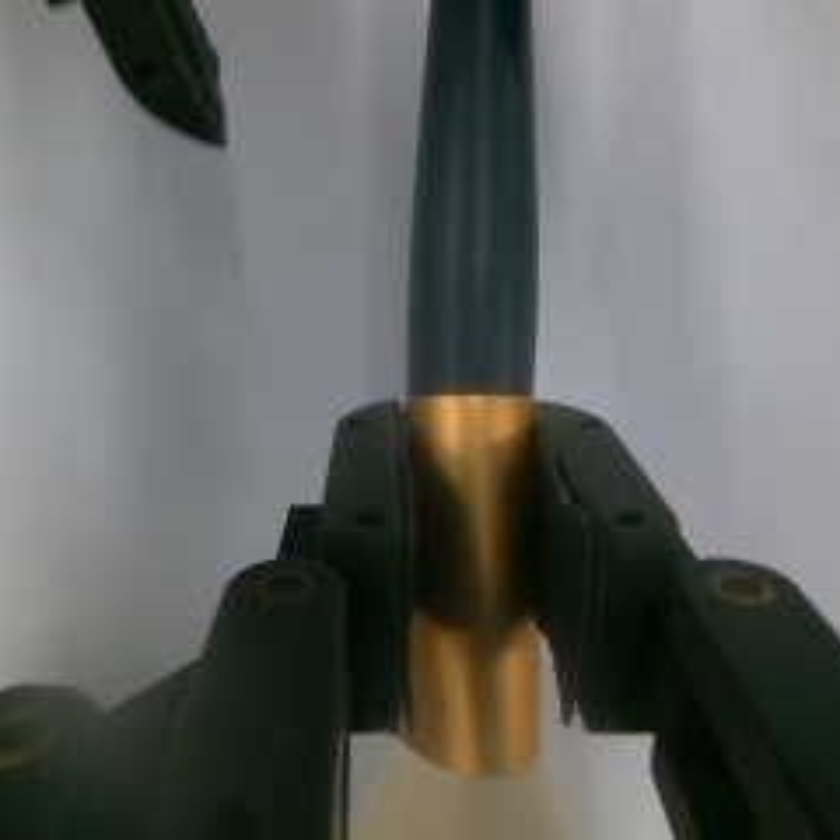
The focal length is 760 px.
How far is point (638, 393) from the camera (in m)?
0.150
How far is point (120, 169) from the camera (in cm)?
16.8
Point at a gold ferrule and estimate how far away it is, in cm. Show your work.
Pixel: (474, 638)
Edge pixels: (472, 397), (472, 771)
Span in the image = 771 - 397 = 374 px
Physical span ≈ 4.0 cm
Distance = focal length × physical span / span in the image = 760 × 4.0 / 374 = 8.1 cm
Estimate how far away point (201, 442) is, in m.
0.160
